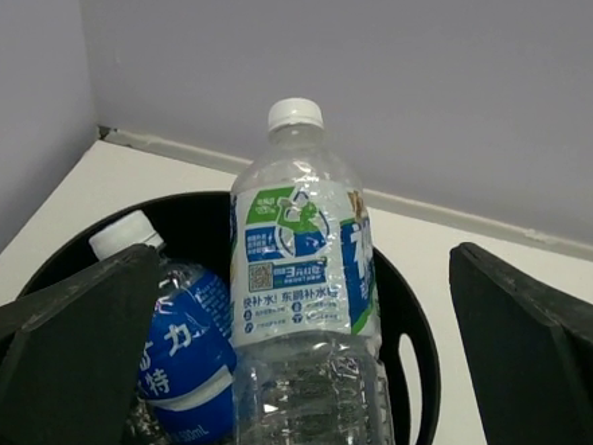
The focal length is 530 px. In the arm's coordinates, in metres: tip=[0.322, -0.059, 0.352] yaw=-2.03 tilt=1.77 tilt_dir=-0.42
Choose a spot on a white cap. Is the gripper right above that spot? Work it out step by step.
White cap: pixel (135, 229)
Spot straight below the gripper: (267, 415)
Offset right in the image: about -0.075 m
Offset up in the image: about 0.089 m
Image right, in the arm's axes = (cos(yaw), sin(yaw)) = (cos(-2.03), sin(-2.03)) = (-0.443, -0.896)
Image up, in the arm's axes = (-sin(yaw), cos(yaw)) = (0.896, -0.443)
Move = offset right * image right + offset up * image up = -0.075 * (-0.443, -0.896) + 0.089 * (0.896, -0.443) = (0.113, 0.028) m
Target = tip + move = (0.322, -0.059) + (0.113, 0.028) = (0.435, -0.031) m
Distance to move = sqrt(0.113^2 + 0.028^2) = 0.116 m
Lined up (within 0.02 m)? 0.116 >= 0.02, so no
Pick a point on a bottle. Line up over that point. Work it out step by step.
Bottle: pixel (313, 436)
Spot straight below the gripper: (267, 415)
Offset right in the image: about 0.018 m
Offset up in the image: about -0.007 m
Image right, in the arm's axes = (cos(yaw), sin(yaw)) = (cos(-2.03), sin(-2.03)) = (-0.443, -0.896)
Image up, in the arm's axes = (-sin(yaw), cos(yaw)) = (0.896, -0.443)
Move = offset right * image right + offset up * image up = 0.018 * (-0.443, -0.896) + (-0.007) * (0.896, -0.443) = (-0.014, -0.013) m
Target = tip + move = (0.322, -0.059) + (-0.014, -0.013) = (0.308, -0.072) m
Distance to move = sqrt((-0.014)^2 + (-0.013)^2) = 0.019 m
Lined up already (within 0.02 m)? 0.019 < 0.02, so yes
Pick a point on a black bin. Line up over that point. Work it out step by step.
Black bin: pixel (191, 221)
Spot straight below the gripper: (267, 415)
Offset right in the image: about -0.053 m
Offset up in the image: about 0.123 m
Image right, in the arm's axes = (cos(yaw), sin(yaw)) = (cos(-2.03), sin(-2.03)) = (-0.443, -0.896)
Image up, in the arm's axes = (-sin(yaw), cos(yaw)) = (0.896, -0.443)
Move = offset right * image right + offset up * image up = -0.053 * (-0.443, -0.896) + 0.123 * (0.896, -0.443) = (0.134, -0.007) m
Target = tip + move = (0.322, -0.059) + (0.134, -0.007) = (0.456, -0.066) m
Distance to move = sqrt(0.134^2 + (-0.007)^2) = 0.134 m
Lined up already (within 0.02 m)? 0.134 >= 0.02, so no
